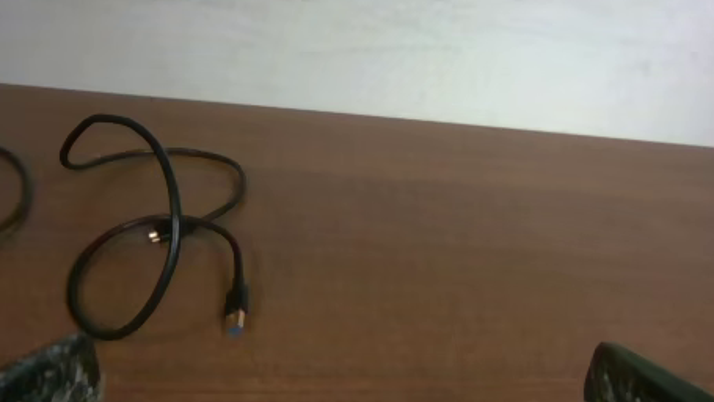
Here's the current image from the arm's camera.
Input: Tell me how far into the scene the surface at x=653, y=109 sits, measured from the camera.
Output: 64.5 cm.
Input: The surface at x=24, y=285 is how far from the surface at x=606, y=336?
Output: 39.2 cm.
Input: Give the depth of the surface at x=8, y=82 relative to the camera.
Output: 58.4 cm.
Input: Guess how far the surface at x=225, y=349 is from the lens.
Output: 30.7 cm.
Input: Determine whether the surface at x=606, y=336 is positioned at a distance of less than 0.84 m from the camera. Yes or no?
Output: Yes.
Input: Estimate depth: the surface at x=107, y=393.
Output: 27.2 cm.
